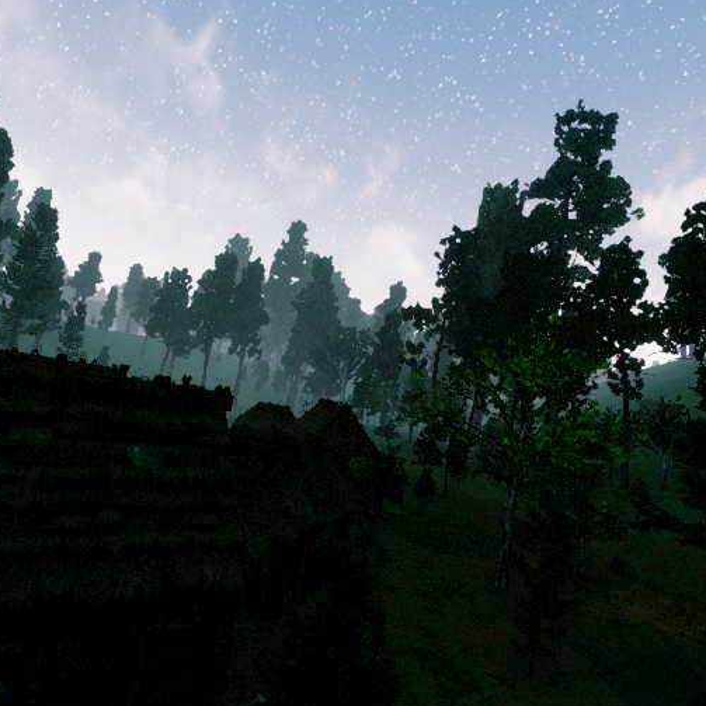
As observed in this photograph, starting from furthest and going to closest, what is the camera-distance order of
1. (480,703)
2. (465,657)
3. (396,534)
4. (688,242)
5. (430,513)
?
(688,242)
(430,513)
(396,534)
(465,657)
(480,703)

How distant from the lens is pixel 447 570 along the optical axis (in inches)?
993

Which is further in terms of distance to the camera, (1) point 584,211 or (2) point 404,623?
(1) point 584,211

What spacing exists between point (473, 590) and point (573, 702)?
27.2 feet

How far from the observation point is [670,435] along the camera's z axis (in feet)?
157

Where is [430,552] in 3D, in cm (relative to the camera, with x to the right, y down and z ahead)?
(472, 1227, 2751)

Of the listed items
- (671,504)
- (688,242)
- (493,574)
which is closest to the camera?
(493,574)

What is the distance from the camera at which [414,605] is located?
821 inches

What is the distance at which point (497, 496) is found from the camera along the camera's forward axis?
5013 cm

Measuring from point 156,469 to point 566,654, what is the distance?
17.8 metres

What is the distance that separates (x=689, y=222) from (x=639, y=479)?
2903 centimetres

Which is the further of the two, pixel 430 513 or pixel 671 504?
pixel 671 504

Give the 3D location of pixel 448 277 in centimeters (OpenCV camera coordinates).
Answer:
(1526, -1203, 7227)

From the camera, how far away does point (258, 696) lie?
436 inches

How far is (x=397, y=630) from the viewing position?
58.9ft

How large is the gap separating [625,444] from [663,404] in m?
6.86

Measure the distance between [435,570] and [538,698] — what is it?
33.7 ft

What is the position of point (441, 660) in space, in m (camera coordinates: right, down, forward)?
(3.20, 11.18, 16.25)

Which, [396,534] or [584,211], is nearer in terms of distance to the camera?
[396,534]

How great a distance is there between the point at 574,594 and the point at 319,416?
94.2 feet

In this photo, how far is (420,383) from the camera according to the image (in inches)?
3064

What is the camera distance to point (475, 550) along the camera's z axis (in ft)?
97.7

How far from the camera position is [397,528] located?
30.8 m
